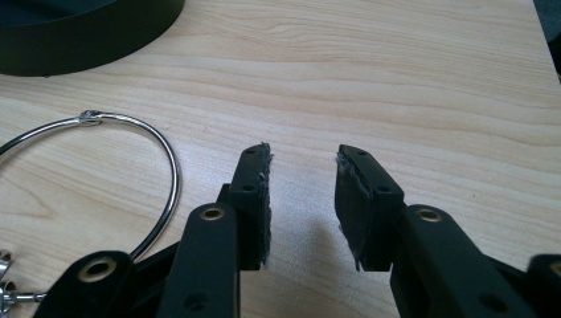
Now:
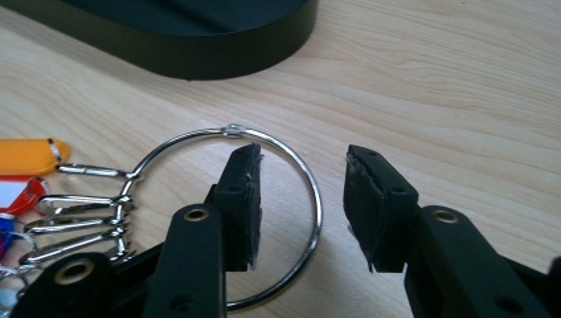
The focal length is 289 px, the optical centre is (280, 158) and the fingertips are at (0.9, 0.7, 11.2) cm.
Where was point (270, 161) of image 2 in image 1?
[130, 141]
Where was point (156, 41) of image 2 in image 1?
out of view
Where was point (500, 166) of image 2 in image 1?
[359, 107]
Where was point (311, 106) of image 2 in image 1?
[176, 82]
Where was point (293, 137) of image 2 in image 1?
[155, 114]
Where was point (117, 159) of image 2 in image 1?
out of view
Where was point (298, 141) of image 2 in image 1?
[160, 117]
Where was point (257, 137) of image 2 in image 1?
[117, 119]
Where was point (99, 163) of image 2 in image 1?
out of view
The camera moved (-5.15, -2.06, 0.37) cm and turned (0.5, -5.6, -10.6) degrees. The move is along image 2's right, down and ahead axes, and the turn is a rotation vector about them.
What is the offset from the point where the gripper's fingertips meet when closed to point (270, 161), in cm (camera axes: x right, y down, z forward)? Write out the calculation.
Match in image 1: (130, 141)
Lens distortion: small
With the camera's turn undone = (130, 141) rotated by (-0.5, 5.6, 10.6) degrees = (169, 121)
Parallax in x = 169 - 270 = -101 px
Pixels from centre = 169 - 280 = -111 px
Depth = (focal length * move right - pixels from centre * move ahead) / parallax = (289 * (-5.15) - (-111) * 0.37) / (-101) = (-1488.35 - (-41.07)) / (-101) = -1447.28 / (-101) = 14.3 cm
Right of the camera = (x - centre x) * depth / focal length = (270 - 280) * 14.3 / 289 = -0.5 cm
Down from the camera = (y - centre y) * depth / focal length = (161 - 158) * 14.3 / 289 = 0.1 cm
Offset = (right, down, depth) - fingertips = (-0.5, 0.1, 14.3) - (0.9, 0.7, 11.2) = (-1.4, -0.6, 3.1) cm
Between the fingers? no
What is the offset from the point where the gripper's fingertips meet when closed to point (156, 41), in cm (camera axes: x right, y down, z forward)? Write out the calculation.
Match in image 1: out of view, so can't triangulate
Estimated depth ≈ 15.0 cm
Right of the camera = (x - centre x) * depth / focal length = (156 - 280) * 15.0 / 289 = -6.4 cm
Down from the camera = (y - centre y) * depth / focal length = (41 - 158) * 15.0 / 289 = -6.1 cm
Offset = (right, down, depth) - fingertips = (-6.4, -6.1, 15.0) - (0.9, 0.7, 11.2) = (-7.3, -6.8, 3.8) cm
Between the fingers? no
